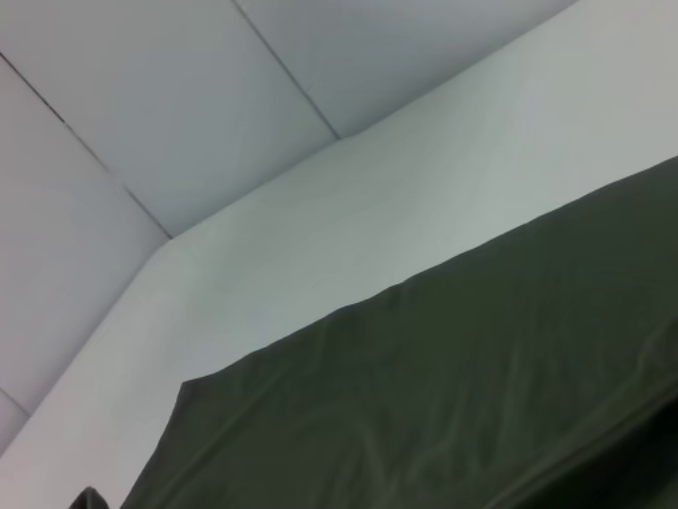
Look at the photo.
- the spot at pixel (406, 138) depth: 91.7 cm.
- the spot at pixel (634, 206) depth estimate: 50.7 cm.
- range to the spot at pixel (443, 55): 97.1 cm.
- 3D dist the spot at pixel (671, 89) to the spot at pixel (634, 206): 14.1 cm.
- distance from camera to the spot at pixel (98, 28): 111.1 cm.
